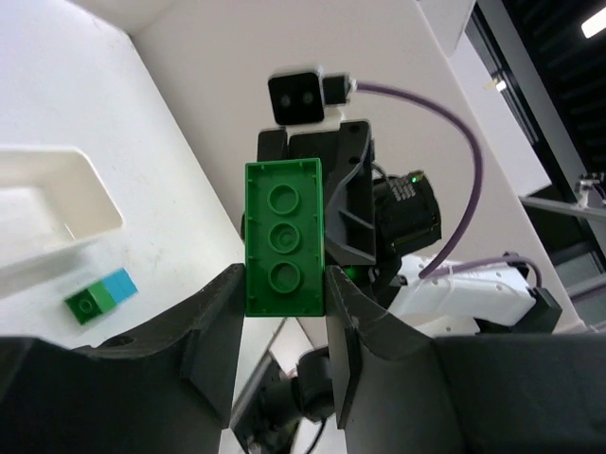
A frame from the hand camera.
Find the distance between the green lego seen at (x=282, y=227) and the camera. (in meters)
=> approximately 0.15 meters
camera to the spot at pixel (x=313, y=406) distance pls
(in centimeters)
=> approximately 50 centimeters
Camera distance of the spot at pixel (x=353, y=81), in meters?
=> approximately 0.31 meters
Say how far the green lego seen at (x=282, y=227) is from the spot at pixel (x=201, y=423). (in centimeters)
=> approximately 8 centimeters
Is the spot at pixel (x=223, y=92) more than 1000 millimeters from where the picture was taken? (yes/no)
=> no
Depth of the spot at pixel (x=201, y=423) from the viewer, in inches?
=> approximately 3 inches
